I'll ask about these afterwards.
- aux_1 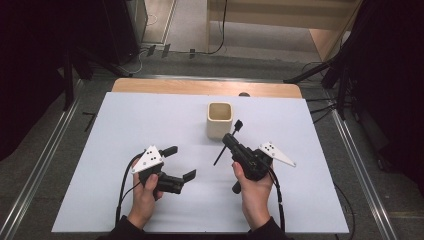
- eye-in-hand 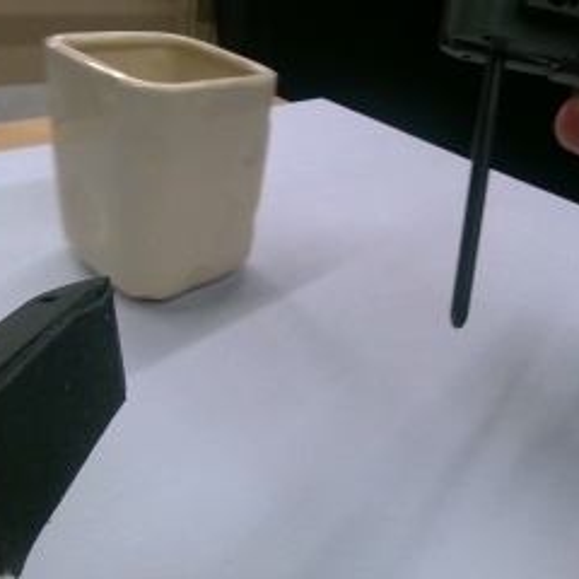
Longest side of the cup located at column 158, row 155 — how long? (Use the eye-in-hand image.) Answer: 0.136 meters, roughly.
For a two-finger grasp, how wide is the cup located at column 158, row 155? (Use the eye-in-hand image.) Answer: That'd be about 0.096 meters.
